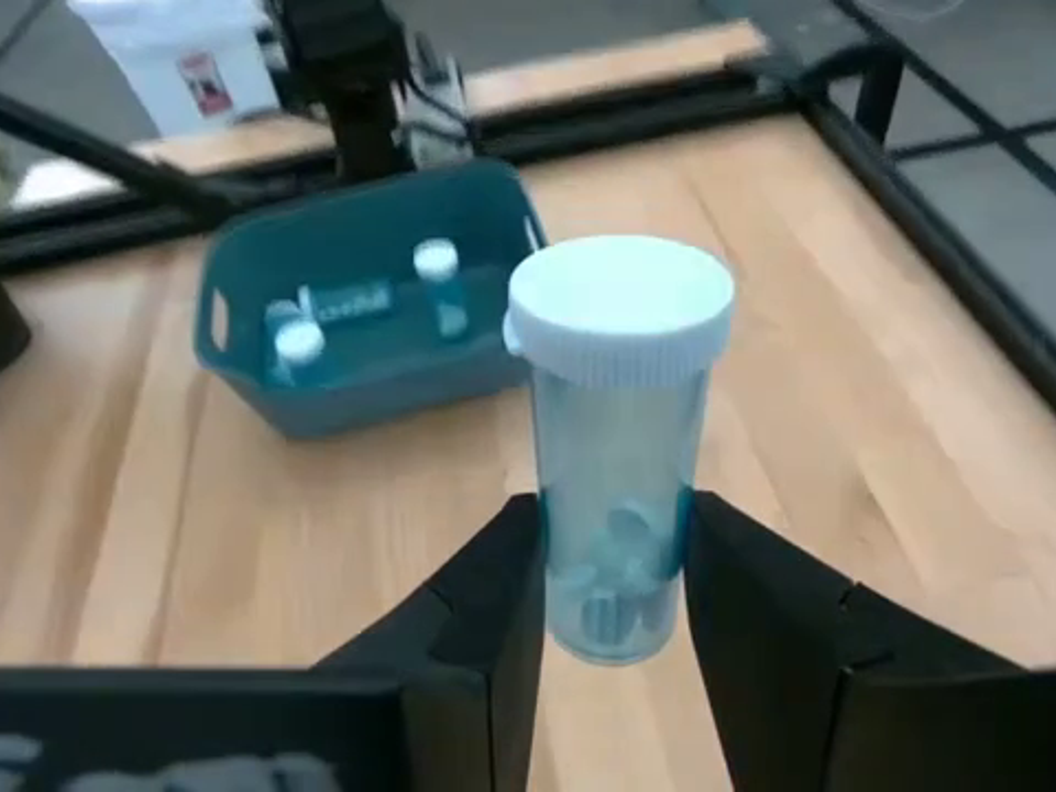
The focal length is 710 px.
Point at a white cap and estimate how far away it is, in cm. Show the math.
Location: (617, 322)
Opposite edges: (509, 311), (731, 311)
Span in pixels = 731 - 509 = 222 px
Real span: about 2.4 cm
Distance = focal length * real span / span in pixels = 710 * 2.4 / 222 = 7.7 cm
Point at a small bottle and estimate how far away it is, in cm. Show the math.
Location: (436, 254)
Opposite edges: (431, 240), (451, 337)
Span in pixels = sqrt((451 - 431)^2 + (337 - 240)^2) = 99 px
Real span: about 6.4 cm
Distance = focal length * real span / span in pixels = 710 * 6.4 / 99 = 45.9 cm
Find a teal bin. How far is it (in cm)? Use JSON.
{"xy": [328, 243], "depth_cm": 47.7}
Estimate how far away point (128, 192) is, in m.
0.61
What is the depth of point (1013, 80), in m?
2.13
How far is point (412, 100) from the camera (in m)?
0.60
